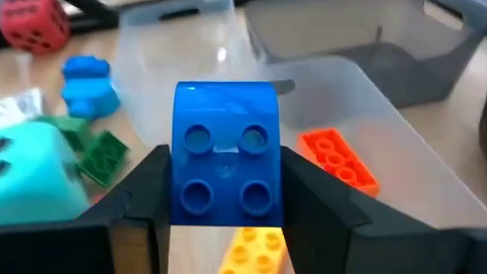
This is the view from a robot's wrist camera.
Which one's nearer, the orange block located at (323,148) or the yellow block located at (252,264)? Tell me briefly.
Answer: The yellow block, I think.
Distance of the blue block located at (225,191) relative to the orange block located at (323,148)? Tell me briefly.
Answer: Roughly 7.5 in in a straight line.
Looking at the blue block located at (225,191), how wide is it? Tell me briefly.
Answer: Approximately 1.2 in.
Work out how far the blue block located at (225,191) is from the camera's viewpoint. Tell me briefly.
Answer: 3.6 in from the camera.
